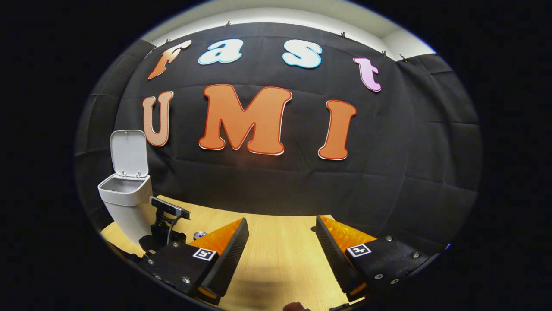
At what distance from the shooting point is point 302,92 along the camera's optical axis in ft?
1.56

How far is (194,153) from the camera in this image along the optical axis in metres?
0.51

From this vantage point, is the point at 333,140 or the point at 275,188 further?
the point at 275,188

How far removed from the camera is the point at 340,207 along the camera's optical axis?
0.65 meters

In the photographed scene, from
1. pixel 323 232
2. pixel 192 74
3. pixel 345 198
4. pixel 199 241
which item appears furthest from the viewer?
pixel 345 198

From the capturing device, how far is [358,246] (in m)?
0.07

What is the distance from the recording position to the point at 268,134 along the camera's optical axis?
1.650ft

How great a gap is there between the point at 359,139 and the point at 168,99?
0.88 metres

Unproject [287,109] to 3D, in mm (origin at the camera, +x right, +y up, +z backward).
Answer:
(41, 210, -486)

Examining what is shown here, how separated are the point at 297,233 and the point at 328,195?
25.2 centimetres

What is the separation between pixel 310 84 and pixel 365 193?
0.66m

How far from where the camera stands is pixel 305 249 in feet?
1.35

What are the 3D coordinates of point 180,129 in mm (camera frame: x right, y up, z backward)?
(-411, 142, -477)

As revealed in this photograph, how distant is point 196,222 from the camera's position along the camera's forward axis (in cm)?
48.7

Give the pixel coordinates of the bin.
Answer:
(126, 199)

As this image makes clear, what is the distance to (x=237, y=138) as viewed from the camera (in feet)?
1.64

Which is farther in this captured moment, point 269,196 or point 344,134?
point 269,196

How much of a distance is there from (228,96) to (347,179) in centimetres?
65.9
